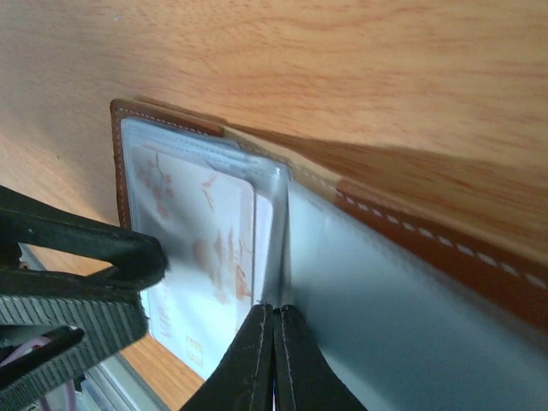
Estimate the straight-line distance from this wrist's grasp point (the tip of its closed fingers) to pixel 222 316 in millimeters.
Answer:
19

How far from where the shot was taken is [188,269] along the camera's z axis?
4.33 inches

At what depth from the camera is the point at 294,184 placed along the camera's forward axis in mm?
80

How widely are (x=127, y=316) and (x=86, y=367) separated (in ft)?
0.065

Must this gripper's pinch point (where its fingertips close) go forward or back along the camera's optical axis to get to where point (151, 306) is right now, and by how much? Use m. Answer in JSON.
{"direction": "forward", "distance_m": 0.039}

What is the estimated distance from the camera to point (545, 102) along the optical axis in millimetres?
50

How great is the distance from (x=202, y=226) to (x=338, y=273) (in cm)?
4.2

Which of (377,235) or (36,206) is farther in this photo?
(36,206)

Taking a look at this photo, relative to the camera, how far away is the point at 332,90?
0.071 metres

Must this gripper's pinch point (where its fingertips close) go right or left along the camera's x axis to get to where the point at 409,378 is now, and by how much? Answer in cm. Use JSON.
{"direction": "right", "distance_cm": 3.0}

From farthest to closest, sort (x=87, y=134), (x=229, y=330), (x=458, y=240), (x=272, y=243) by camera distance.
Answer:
(x=87, y=134) → (x=229, y=330) → (x=272, y=243) → (x=458, y=240)

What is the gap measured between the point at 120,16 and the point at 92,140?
0.064 meters

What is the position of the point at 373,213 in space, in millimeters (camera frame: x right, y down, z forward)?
(22, 2, 71)

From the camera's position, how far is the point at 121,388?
9.60 inches

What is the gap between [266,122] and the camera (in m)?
0.086

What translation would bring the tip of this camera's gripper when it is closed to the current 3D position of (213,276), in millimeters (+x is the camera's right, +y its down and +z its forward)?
(-18, -11, 7)

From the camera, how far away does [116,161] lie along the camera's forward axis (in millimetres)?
142

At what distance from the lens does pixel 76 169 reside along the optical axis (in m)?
0.183

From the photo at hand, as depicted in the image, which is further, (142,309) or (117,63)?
(117,63)

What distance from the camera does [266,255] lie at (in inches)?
3.35

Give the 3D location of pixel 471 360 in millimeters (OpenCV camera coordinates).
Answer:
(38, 30, 64)

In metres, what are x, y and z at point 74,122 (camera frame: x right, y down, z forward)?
(-0.098, -0.040, 0.166)

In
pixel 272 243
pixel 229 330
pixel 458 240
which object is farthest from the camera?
pixel 229 330

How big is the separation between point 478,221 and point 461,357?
0.088 feet
